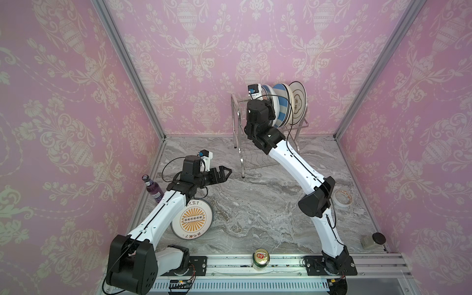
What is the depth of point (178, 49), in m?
0.85
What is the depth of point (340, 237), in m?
0.83
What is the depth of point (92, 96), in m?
0.70
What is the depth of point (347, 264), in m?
0.75
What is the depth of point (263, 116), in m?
0.56
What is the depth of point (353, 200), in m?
0.94
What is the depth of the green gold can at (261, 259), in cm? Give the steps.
Physical span ≈ 6.7 cm
Endpoints: (252, 259), (270, 259)
Apparent span = 270 − 252 = 18 px
Focal length ≈ 180 px
Depth = focal length × physical span ÷ apparent span = 180 × 6.7 ÷ 18 = 67.0 cm
